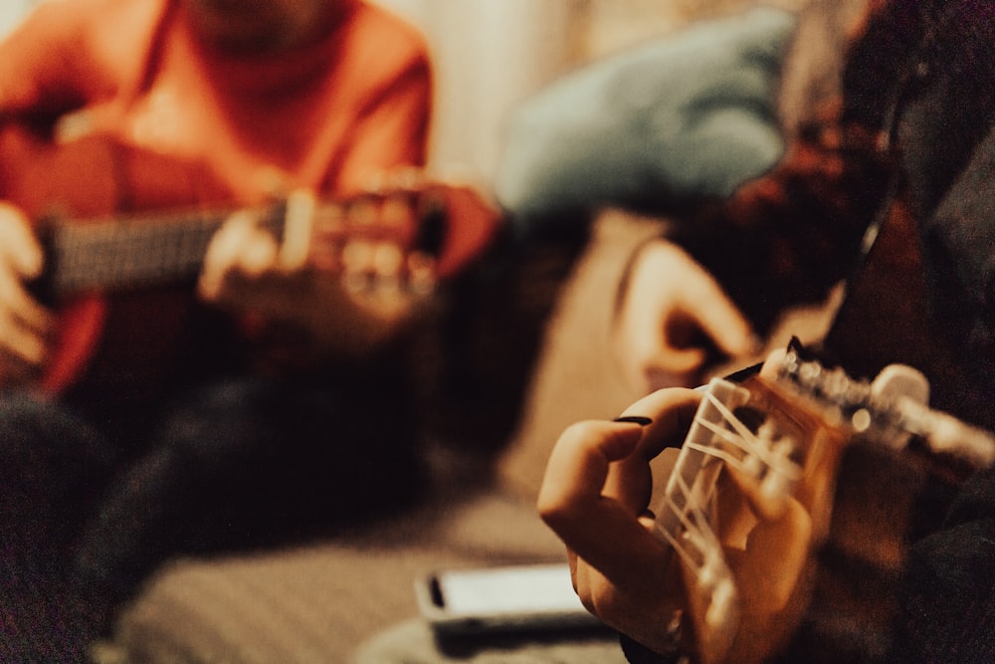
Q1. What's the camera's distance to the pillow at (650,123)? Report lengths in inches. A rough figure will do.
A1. 49 in

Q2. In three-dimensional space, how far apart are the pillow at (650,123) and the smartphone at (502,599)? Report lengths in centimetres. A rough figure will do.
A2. 65 cm

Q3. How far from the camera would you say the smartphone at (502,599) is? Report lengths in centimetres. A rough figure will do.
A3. 78 cm

